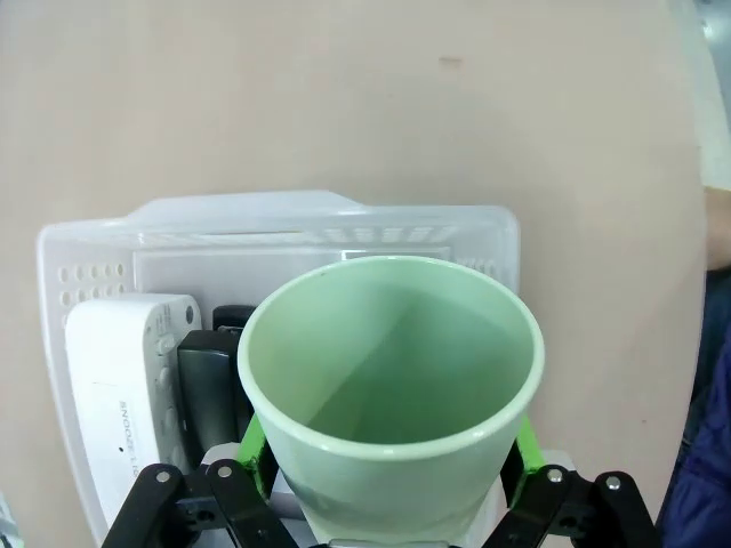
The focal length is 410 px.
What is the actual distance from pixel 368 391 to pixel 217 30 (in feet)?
0.77

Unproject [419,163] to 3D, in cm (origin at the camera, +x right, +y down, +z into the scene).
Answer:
(3.0, -6.6, 22.2)

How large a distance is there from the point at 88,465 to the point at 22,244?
0.18m

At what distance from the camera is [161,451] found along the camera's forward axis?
0.17 meters

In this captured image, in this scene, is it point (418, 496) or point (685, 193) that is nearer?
point (418, 496)

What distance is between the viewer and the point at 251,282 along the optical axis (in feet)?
0.75

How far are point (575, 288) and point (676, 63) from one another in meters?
0.20

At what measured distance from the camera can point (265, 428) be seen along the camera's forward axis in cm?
8.8

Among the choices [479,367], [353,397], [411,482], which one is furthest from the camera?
[353,397]

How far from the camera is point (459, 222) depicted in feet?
0.49

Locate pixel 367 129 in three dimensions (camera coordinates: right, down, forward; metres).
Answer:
(0.000, -0.086, 0.222)

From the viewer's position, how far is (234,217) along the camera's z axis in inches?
5.99

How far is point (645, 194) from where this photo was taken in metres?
0.22

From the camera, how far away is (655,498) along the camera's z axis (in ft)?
0.76

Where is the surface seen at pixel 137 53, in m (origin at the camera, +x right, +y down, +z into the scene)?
(-0.157, -0.158, 0.222)

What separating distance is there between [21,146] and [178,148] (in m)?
0.16

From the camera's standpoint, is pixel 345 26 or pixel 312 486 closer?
pixel 312 486

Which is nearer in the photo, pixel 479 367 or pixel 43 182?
pixel 479 367

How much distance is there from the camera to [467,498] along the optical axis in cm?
9.1

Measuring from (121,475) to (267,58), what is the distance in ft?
0.81

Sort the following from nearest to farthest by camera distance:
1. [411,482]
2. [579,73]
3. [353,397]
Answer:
1. [411,482]
2. [353,397]
3. [579,73]

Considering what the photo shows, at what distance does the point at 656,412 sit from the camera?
22.8 cm

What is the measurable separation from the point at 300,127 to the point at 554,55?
0.543 feet
